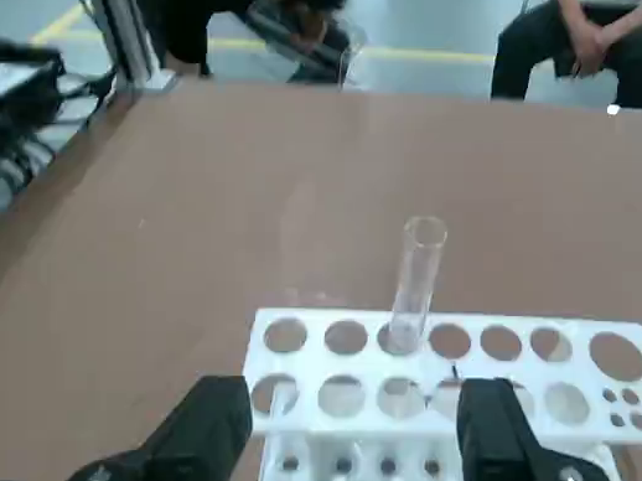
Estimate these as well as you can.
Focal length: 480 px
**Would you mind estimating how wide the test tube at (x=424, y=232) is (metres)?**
roughly 0.015 m

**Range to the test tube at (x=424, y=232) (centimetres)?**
20.6 cm or so.

